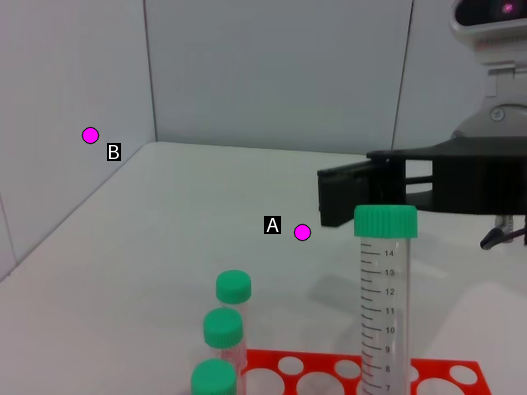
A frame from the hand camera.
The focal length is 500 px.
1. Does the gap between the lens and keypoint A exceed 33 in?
No
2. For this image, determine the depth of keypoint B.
About 24.8 in
